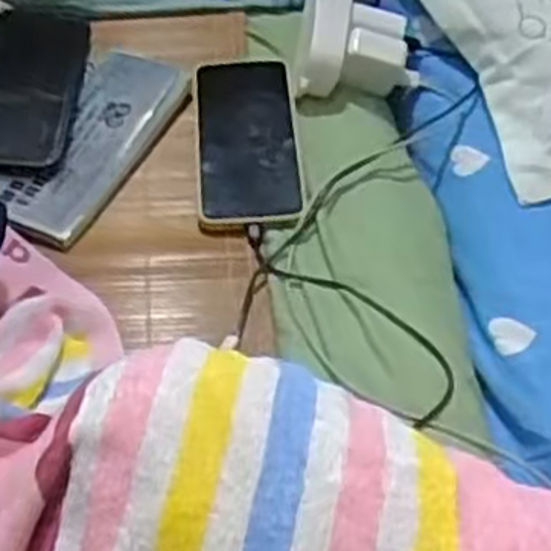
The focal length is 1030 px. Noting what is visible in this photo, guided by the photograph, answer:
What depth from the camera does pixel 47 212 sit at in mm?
722

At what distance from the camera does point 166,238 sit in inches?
28.72

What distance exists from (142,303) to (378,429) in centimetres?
27.5

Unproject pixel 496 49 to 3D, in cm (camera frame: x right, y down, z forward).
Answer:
(17.0, -17.4, 79.5)

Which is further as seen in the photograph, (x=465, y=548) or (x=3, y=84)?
(x=3, y=84)

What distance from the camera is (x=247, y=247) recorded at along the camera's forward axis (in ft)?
2.370

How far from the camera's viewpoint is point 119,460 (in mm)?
420

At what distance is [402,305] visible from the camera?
0.685 metres

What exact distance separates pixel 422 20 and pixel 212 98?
190 mm

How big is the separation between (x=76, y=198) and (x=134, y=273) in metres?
0.072

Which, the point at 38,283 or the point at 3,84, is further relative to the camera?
the point at 3,84

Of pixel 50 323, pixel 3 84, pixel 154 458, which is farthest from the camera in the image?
pixel 3 84

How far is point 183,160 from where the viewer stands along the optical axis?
2.526 feet

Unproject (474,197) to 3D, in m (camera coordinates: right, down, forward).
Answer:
(0.145, -0.058, 0.765)

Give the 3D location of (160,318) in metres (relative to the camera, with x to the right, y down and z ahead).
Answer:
(-0.077, 0.029, 0.690)

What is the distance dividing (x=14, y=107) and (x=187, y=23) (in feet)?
0.592

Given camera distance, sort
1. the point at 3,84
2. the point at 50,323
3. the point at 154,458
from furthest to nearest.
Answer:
the point at 3,84 > the point at 50,323 > the point at 154,458

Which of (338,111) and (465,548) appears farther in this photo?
(338,111)

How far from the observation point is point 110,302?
0.697 m

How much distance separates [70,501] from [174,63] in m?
0.492

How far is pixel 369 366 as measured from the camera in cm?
65.4

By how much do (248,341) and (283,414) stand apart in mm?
235

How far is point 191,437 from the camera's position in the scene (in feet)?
1.397
